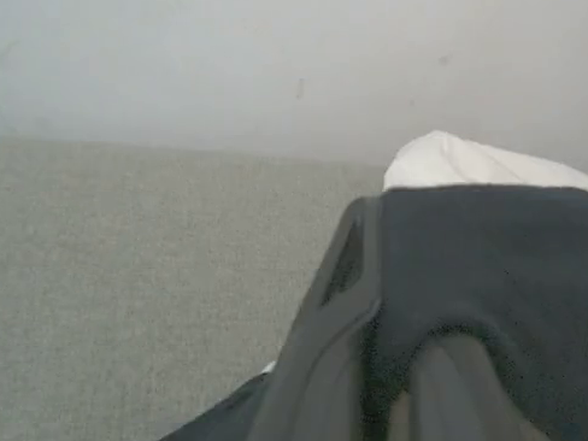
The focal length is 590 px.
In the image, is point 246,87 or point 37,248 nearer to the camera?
point 37,248

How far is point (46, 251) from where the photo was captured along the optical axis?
1.015ft

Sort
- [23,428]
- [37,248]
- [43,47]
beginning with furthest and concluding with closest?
[43,47] > [37,248] > [23,428]

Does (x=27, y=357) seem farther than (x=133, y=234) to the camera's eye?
No

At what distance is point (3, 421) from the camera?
238 millimetres

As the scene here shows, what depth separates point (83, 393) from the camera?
0.25 meters

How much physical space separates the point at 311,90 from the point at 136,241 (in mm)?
259

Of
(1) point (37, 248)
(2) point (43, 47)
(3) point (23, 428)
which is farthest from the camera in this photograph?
(2) point (43, 47)

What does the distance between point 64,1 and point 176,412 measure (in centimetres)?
34.2

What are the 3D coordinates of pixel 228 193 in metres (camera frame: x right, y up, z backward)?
(-0.038, 0.017, -0.370)

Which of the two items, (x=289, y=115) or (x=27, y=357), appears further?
(x=289, y=115)

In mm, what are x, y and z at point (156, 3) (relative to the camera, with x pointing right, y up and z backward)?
(-107, 168, -465)

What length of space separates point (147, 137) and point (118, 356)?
0.31 metres

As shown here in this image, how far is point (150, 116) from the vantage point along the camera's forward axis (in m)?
0.53

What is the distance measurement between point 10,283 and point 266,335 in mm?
114

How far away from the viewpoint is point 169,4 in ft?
1.53

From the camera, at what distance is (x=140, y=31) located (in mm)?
480

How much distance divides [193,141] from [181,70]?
71 millimetres

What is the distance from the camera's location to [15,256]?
305 mm

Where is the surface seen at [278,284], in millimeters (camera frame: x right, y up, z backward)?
(-7, -31, -308)

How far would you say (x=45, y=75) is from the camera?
498 millimetres

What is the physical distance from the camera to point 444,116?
1.842 feet

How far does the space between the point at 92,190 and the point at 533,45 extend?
397 millimetres
